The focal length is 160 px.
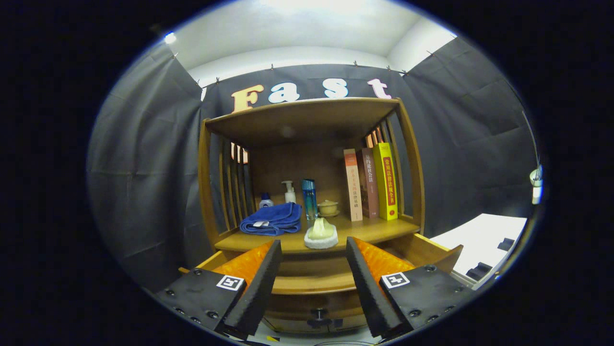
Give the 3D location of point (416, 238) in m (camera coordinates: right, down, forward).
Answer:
(0.272, 0.175, 0.310)

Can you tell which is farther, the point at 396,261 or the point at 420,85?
the point at 420,85

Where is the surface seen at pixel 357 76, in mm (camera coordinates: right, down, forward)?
(455, -1138, 1158)

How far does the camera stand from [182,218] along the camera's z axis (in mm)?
726

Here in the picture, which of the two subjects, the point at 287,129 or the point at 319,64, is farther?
the point at 319,64

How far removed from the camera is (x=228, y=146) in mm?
511

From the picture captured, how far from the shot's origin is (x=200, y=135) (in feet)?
1.194

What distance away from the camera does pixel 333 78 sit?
1.162 meters

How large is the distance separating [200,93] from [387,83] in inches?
73.35

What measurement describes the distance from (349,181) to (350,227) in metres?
0.184

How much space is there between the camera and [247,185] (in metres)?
0.679

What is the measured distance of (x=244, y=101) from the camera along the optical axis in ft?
3.754

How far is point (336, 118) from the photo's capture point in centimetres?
48.9

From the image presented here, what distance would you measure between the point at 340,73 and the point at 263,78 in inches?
29.26

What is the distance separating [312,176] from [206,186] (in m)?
0.471

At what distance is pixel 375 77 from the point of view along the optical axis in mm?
1153

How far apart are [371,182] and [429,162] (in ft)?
2.899

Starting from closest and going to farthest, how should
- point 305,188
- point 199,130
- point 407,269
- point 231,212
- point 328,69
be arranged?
point 407,269 < point 231,212 < point 305,188 < point 199,130 < point 328,69

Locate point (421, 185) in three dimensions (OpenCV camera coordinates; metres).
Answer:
(0.281, 0.019, 0.328)

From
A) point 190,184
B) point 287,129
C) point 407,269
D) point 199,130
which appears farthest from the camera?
point 199,130

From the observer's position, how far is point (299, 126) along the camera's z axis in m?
0.530

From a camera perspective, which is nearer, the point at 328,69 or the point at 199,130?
the point at 199,130

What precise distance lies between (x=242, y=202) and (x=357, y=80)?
1.486 metres
